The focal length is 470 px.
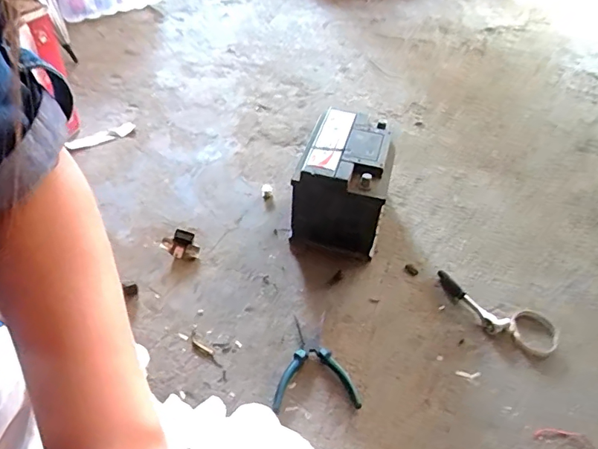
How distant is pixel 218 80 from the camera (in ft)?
4.60

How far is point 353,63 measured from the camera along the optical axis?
1.47 meters

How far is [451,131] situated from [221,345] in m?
0.84

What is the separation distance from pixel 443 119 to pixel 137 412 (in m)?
1.20

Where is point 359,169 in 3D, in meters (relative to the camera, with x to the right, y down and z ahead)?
(0.105, -0.096, 0.815)

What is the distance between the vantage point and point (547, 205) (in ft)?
3.39

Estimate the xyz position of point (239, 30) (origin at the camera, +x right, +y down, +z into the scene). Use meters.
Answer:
(-0.210, -0.683, 1.646)

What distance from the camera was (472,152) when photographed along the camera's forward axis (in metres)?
1.21

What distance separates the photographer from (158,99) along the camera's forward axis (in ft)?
4.29

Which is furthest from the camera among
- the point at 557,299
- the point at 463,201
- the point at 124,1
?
the point at 124,1

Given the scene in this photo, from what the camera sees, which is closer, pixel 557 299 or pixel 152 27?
pixel 557 299

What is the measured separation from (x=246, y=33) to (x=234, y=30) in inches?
2.50

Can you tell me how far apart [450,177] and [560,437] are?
1.927 ft

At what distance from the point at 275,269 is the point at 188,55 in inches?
35.18

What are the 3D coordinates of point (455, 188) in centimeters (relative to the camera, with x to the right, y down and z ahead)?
(35.6, -8.2, 106.6)

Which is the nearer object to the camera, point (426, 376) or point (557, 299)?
point (426, 376)

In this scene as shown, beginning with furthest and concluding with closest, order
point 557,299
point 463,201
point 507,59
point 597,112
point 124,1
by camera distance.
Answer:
point 124,1 > point 507,59 > point 597,112 > point 463,201 > point 557,299

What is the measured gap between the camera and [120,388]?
0.788 ft

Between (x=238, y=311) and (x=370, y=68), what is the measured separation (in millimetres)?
947

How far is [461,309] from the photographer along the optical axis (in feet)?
2.72

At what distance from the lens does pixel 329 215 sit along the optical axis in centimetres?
88.1

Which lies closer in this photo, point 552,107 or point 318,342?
point 318,342

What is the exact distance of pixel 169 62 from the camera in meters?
1.42
